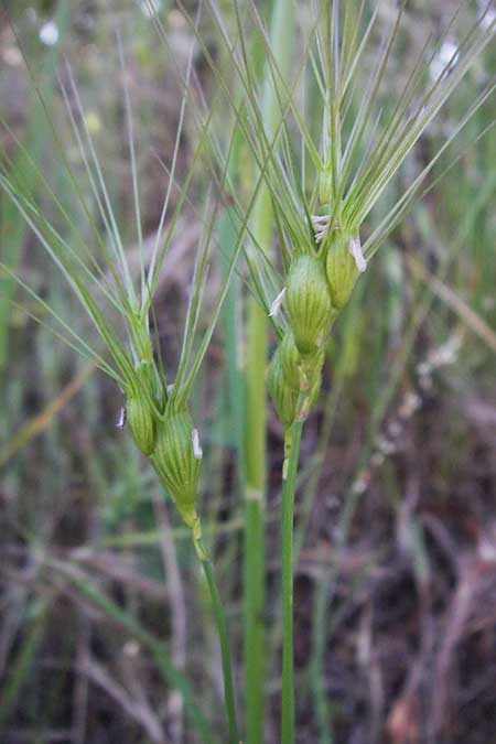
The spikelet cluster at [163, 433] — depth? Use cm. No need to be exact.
10 cm
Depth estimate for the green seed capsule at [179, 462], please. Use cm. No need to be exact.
10 cm
